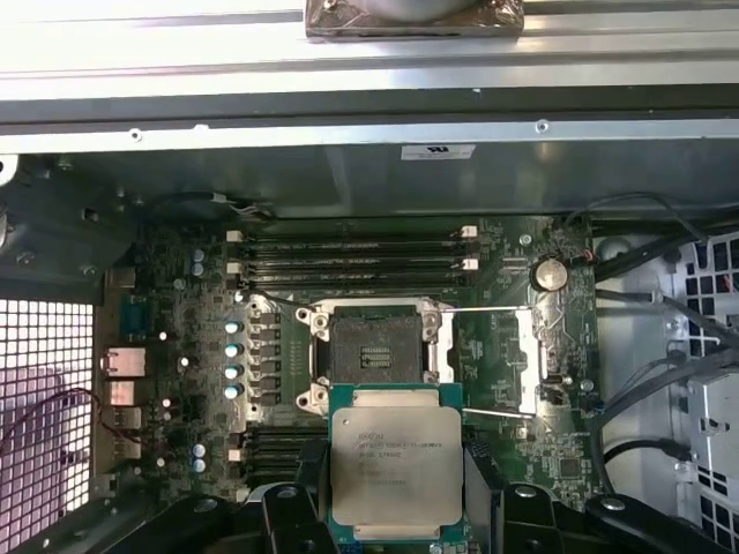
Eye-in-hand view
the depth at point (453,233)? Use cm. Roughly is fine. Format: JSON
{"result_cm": 29}
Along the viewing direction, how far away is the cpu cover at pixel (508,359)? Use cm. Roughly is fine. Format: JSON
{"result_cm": 29}
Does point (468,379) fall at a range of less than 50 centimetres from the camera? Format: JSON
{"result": true}
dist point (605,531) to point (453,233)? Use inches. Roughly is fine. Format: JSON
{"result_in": 8}
